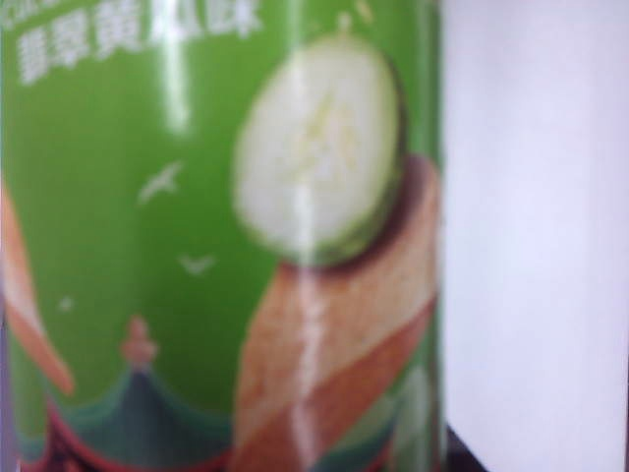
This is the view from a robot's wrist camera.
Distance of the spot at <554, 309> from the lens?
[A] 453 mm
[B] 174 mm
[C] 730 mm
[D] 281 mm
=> [D]
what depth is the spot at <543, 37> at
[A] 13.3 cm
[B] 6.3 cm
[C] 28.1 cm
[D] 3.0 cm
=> [C]
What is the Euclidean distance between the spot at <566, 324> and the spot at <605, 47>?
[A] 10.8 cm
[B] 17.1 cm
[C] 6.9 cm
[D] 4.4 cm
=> [B]
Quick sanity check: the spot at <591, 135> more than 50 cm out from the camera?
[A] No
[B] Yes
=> [A]
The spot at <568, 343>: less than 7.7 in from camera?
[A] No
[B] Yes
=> [A]
